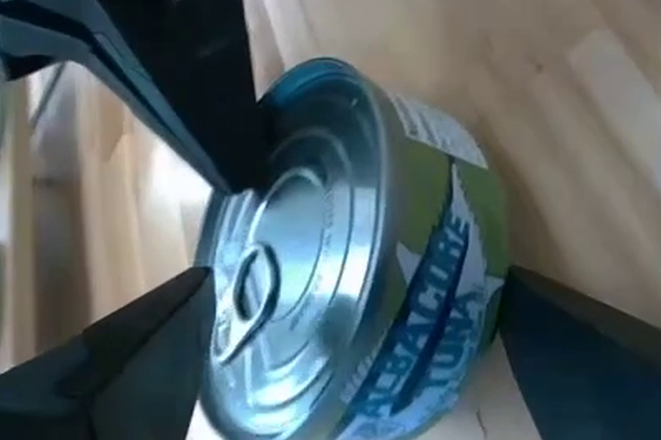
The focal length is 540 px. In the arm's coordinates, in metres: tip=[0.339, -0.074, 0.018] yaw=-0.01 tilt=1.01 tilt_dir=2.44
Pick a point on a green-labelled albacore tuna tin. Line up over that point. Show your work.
Green-labelled albacore tuna tin: pixel (354, 253)
Going straight down, the gripper lands at: (362, 292)
Offset right in the image ≈ 0.012 m
Offset up in the image ≈ 0.006 m
Image right, in the arm's axes = (cos(yaw), sin(yaw)) = (cos(-0.01), sin(-0.01)) = (1.000, -0.010)
Image up, in the arm's axes = (-sin(yaw), cos(yaw)) = (0.010, 1.000)
Move = offset right × image right + offset up × image up = 0.012 × (1.000, -0.010) + 0.006 × (0.010, 1.000) = (0.012, 0.006) m
Goal = tip + move = (0.339, -0.074) + (0.012, 0.006) = (0.351, -0.068) m
Length of the move = √(0.012² + 0.006²) = 0.013 m
Already lined up (within 0.02 m)? 0.013 < 0.02, so yes
